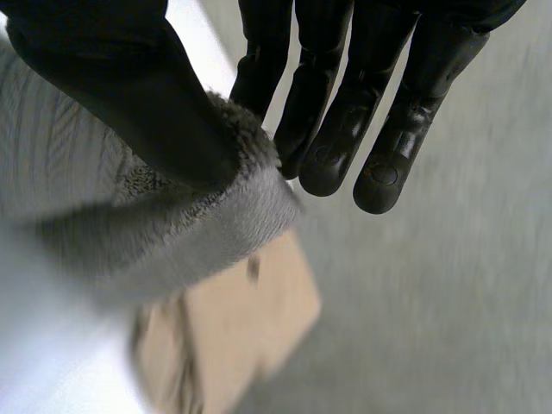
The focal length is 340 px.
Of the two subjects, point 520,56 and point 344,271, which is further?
point 344,271

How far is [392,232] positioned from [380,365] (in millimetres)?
259

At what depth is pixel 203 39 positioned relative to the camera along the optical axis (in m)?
0.55

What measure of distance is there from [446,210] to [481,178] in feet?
0.24

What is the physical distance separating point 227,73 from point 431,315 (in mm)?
551

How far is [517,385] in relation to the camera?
0.54 meters

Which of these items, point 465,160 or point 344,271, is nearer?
point 465,160

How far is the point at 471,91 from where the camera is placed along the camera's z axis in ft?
1.68

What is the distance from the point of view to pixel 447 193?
551 millimetres

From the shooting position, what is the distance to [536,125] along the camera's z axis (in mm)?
485

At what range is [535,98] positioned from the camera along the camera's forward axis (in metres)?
0.48

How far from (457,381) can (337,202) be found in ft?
1.23

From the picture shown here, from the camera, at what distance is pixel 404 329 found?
61.2cm

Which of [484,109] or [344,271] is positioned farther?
[344,271]

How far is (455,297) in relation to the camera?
56.8 centimetres

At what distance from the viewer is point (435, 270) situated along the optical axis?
1.892 ft

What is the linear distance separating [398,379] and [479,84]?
526 millimetres

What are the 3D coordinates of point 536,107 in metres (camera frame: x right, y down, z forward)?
(0.377, -0.139, 0.481)

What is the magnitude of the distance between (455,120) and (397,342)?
0.40m

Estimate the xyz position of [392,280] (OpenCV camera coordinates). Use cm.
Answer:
(21.6, 13.8, 61.2)

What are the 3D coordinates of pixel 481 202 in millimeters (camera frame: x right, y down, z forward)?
(328, -3, 530)
